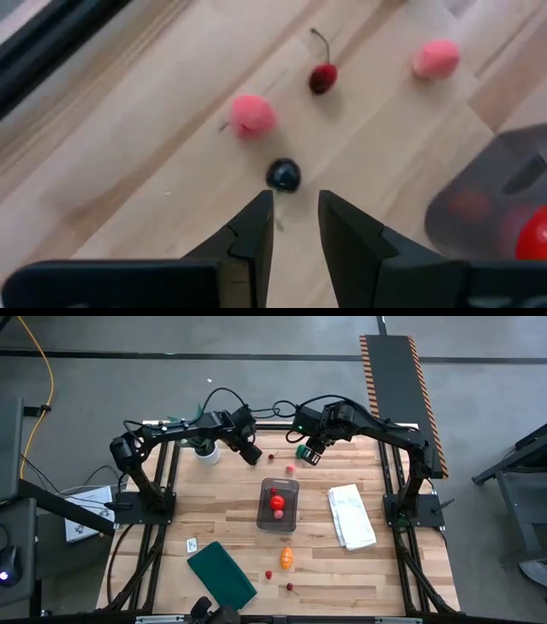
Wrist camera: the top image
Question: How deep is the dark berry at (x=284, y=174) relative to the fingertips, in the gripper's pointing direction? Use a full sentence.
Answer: Along where the gripper points, the separation between its tips and the dark berry at (x=284, y=174) is 3.1 inches.

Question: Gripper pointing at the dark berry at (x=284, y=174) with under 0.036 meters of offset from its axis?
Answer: Yep.

